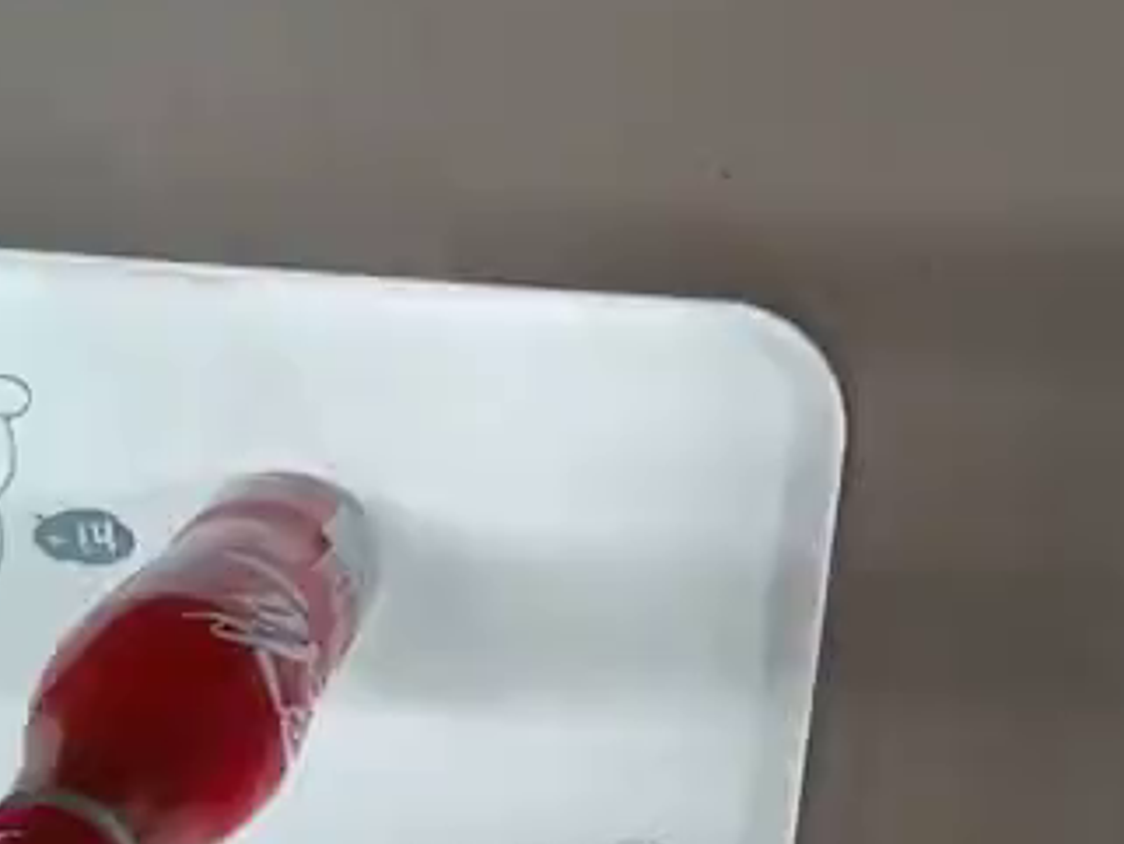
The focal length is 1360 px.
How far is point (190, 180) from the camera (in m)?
0.353
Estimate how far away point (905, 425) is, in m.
0.364
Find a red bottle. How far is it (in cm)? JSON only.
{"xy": [176, 695], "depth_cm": 24.6}
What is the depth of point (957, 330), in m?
0.357
